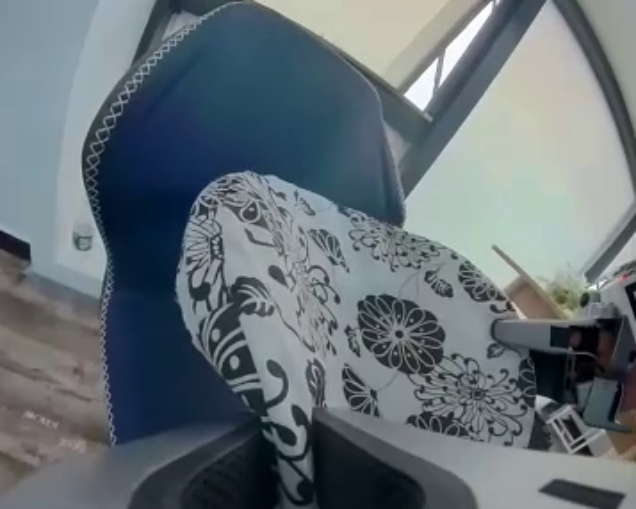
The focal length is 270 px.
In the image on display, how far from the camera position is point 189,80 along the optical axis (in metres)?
0.213

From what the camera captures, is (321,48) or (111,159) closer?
(111,159)

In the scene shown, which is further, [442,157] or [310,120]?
[442,157]

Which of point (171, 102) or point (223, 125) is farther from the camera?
point (223, 125)

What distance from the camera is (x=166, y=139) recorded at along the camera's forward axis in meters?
0.217

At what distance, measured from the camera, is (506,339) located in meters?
0.237

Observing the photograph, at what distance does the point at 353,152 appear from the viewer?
0.390 metres

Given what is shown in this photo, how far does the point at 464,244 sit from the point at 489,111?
58.2 cm

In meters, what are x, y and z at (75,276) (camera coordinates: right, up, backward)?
(-0.717, -0.053, -0.616)

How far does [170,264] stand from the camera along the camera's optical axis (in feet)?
0.973

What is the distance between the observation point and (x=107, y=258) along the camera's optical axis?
271mm

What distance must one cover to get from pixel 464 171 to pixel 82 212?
130.7 centimetres

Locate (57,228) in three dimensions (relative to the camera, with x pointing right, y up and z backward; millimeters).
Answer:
(-702, 88, -543)

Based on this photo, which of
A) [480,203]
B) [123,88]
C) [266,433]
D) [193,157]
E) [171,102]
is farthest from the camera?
[480,203]

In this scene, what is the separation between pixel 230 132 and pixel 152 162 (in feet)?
0.289

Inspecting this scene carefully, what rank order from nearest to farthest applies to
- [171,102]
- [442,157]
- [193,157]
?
[171,102], [193,157], [442,157]

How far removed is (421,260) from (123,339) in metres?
0.342

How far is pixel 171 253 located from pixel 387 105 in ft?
2.598

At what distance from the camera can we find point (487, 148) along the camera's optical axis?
3.125 feet

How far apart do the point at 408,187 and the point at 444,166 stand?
19.4 centimetres

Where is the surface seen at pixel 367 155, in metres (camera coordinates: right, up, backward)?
(0.078, 0.154, -0.411)

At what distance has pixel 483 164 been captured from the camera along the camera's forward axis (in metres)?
0.987

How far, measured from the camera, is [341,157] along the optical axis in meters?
0.379
